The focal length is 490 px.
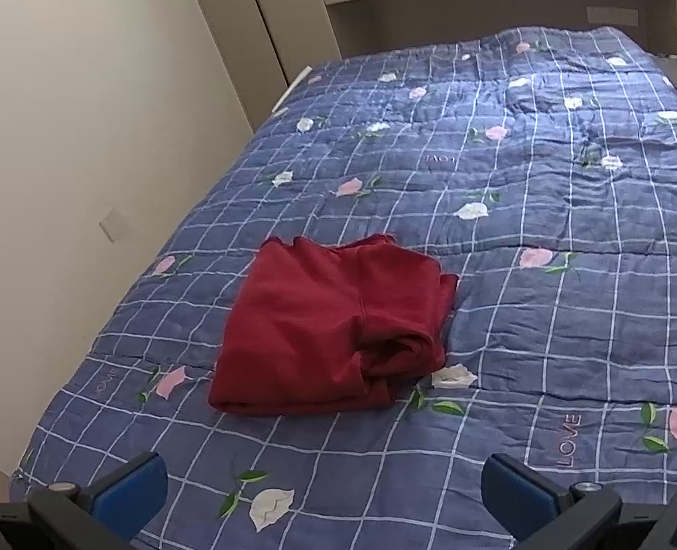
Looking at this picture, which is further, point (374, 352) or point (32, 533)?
point (374, 352)

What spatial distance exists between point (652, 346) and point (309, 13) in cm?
185.4

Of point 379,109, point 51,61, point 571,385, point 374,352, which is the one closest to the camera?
point 571,385

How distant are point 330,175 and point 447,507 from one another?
655 mm

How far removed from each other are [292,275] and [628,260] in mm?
432

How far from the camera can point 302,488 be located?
45.0cm

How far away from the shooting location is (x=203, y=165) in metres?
2.02

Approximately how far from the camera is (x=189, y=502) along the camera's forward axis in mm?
460

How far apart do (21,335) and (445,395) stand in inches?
51.56

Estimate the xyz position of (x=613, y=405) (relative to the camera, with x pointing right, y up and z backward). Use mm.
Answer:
(269, -118, -412)

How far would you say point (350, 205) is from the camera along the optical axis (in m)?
0.80

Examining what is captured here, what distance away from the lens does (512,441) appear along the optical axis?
0.42 meters

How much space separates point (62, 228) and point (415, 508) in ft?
4.68

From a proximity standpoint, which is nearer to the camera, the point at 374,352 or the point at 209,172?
the point at 374,352

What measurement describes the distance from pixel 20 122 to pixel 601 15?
2379 mm

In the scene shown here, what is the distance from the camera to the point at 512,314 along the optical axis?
529 millimetres

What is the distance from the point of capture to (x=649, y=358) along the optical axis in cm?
43.6

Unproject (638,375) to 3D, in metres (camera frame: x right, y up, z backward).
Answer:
(0.306, -0.092, -0.426)

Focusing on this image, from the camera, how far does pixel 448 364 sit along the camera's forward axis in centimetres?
50.9

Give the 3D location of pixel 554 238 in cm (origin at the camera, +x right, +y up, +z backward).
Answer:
(28.3, 5.4, -60.4)

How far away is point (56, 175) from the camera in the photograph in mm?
1362

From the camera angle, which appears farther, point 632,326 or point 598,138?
point 598,138

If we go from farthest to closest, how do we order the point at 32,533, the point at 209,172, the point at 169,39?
the point at 209,172 → the point at 169,39 → the point at 32,533
